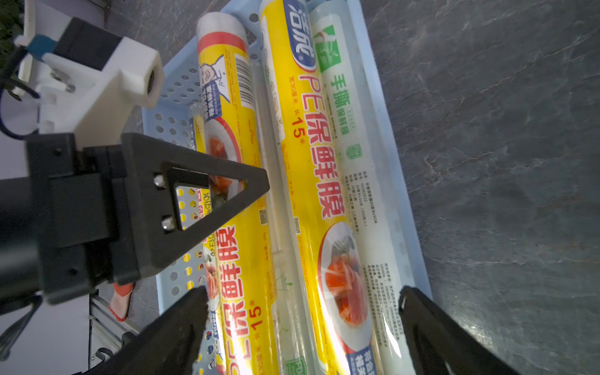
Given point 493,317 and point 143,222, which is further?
point 493,317

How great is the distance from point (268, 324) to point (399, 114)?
0.184 meters

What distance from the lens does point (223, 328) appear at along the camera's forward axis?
141 mm

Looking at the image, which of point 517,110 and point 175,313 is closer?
point 175,313

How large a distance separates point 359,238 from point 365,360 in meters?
0.065

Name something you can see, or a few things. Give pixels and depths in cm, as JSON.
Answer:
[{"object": "yellow roll", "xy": [227, 97], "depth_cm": 15.7}]

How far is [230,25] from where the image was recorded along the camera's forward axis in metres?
0.168

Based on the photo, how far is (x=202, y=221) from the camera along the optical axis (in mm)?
113

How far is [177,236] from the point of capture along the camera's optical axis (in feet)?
0.336

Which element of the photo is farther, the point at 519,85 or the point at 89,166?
the point at 519,85

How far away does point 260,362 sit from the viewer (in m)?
0.133

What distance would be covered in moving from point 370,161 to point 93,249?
0.151 m

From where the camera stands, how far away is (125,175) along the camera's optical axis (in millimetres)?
96

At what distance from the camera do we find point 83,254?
8.0 cm

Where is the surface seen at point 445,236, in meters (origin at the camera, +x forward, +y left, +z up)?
(0.164, -0.113, -0.038)

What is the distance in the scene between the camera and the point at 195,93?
0.841 ft

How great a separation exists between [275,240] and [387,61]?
0.179m

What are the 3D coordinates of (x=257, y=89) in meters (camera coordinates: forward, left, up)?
(0.201, 0.041, 0.084)
